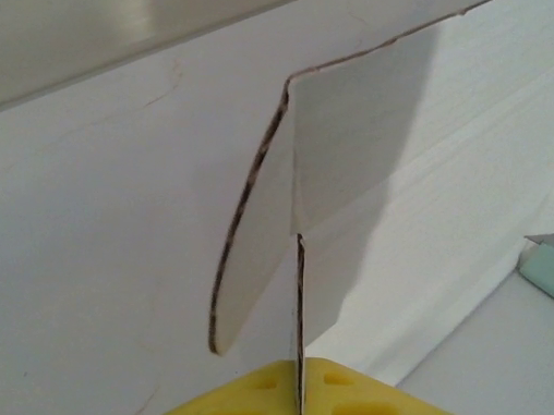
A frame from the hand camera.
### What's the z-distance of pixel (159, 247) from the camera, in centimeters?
27.7 centimeters

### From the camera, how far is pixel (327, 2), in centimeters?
51.0 centimeters

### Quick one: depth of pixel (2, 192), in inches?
12.1 inches

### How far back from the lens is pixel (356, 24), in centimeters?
47.8 centimeters

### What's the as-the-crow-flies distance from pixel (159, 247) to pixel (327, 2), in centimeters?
37.9 centimeters

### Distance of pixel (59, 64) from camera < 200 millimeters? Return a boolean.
False

